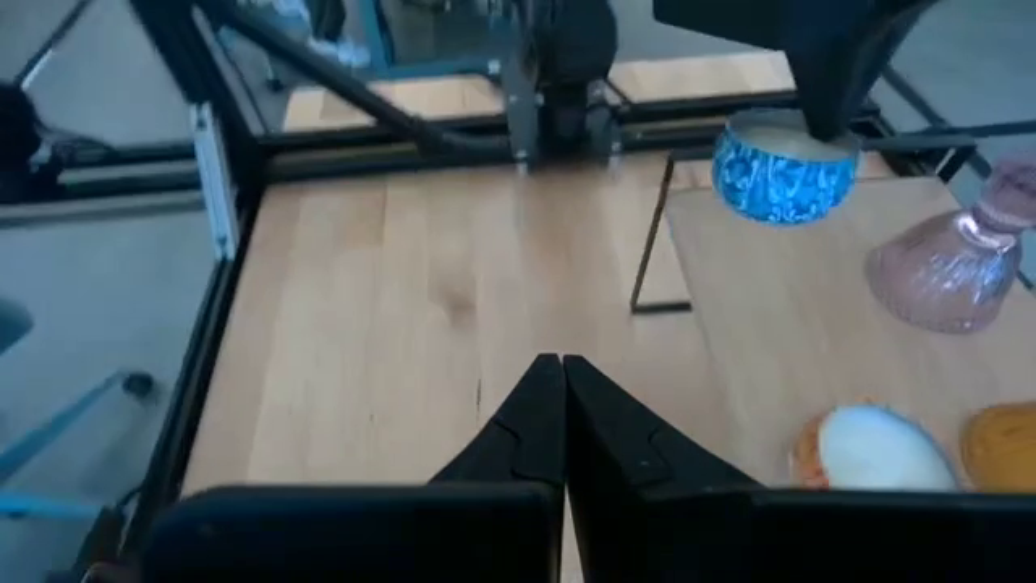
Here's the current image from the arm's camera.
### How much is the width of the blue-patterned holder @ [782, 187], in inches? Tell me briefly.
The width across the blue-patterned holder @ [782, 187] works out to 2.3 in.

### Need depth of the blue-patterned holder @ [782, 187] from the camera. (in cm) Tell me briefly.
From where the picture was taken, the blue-patterned holder @ [782, 187] is about 22.6 cm away.

